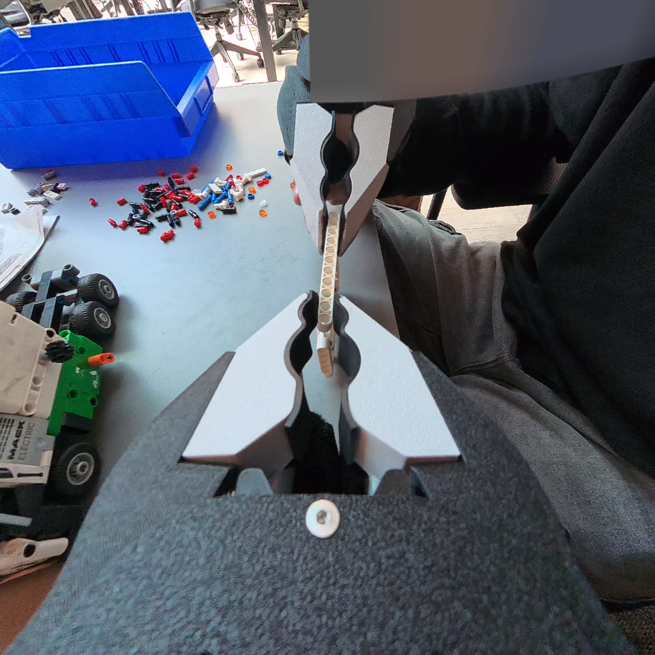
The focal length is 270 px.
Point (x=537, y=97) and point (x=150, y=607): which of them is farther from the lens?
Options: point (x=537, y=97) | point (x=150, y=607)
point (x=537, y=97)
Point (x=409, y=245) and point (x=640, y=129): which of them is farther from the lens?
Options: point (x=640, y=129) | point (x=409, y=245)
point (x=409, y=245)
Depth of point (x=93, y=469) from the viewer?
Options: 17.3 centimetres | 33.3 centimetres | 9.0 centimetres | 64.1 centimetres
17.3 centimetres
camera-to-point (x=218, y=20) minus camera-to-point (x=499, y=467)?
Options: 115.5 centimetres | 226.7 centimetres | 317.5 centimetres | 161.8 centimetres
226.7 centimetres
